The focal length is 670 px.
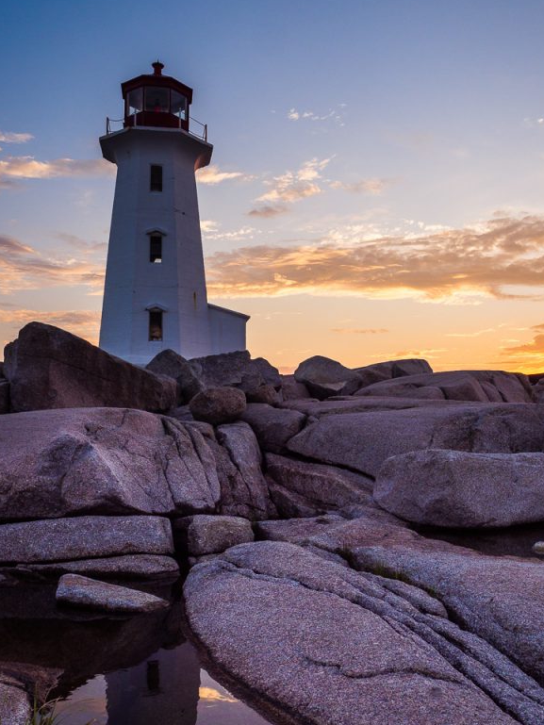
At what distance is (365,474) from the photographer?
1546 cm

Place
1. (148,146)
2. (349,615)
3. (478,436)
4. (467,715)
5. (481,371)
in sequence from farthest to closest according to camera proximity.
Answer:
1. (148,146)
2. (481,371)
3. (478,436)
4. (349,615)
5. (467,715)

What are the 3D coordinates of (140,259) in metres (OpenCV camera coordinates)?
(-7.02, -5.43, 35.99)

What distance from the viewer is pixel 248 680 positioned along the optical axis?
21.4 ft

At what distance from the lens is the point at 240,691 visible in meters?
6.40

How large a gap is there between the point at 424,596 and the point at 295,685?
2.43 metres

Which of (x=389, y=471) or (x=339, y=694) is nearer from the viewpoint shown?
(x=339, y=694)

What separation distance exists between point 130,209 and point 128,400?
2184cm

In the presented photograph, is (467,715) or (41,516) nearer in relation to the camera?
(467,715)

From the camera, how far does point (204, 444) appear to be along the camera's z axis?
49.5ft

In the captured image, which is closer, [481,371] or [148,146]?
[481,371]

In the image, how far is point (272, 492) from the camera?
16.0m

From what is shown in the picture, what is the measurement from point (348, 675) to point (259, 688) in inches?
35.4

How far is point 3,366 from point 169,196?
20.3m

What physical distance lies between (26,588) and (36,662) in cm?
296

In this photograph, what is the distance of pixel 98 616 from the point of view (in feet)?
29.2

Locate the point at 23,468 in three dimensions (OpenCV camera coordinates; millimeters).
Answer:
(-4389, 1869, 11750)

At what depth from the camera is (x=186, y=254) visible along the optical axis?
3679cm

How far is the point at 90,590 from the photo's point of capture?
918cm

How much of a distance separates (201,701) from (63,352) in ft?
37.8

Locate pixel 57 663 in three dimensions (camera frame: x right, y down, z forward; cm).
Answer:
(-239, 334, 727)

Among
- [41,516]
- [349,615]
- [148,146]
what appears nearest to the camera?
[349,615]

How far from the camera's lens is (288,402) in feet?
67.6
